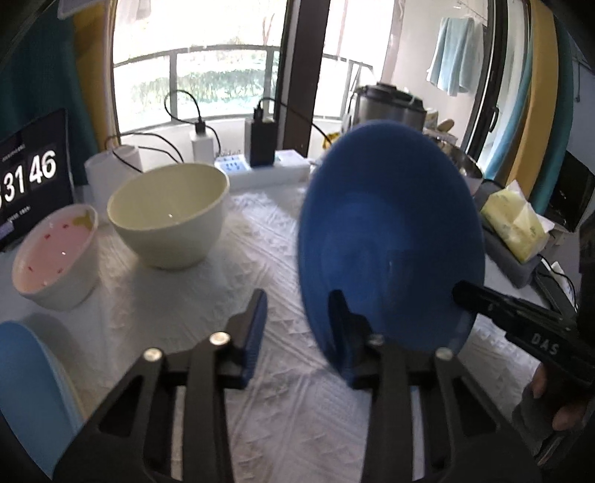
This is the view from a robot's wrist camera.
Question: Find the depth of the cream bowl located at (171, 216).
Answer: 22.7 cm

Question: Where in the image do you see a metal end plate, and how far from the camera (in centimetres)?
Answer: Not in view

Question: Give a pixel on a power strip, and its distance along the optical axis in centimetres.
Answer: (268, 171), 31.3 cm

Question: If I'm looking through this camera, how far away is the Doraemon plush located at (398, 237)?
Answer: Doraemon plush not found

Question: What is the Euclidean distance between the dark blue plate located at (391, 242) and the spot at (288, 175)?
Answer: 20.6 cm

